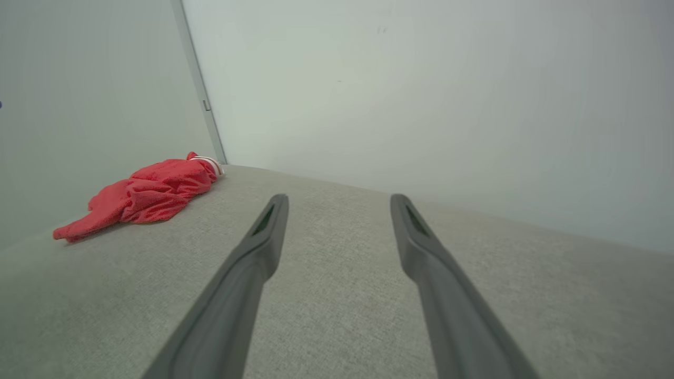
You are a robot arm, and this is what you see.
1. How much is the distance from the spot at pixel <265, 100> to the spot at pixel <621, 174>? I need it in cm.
75.8 cm
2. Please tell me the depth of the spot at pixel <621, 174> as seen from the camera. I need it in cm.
37.3 cm
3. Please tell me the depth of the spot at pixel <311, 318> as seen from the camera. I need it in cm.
20.3 cm
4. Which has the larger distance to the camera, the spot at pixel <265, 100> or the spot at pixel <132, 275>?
The spot at pixel <265, 100>
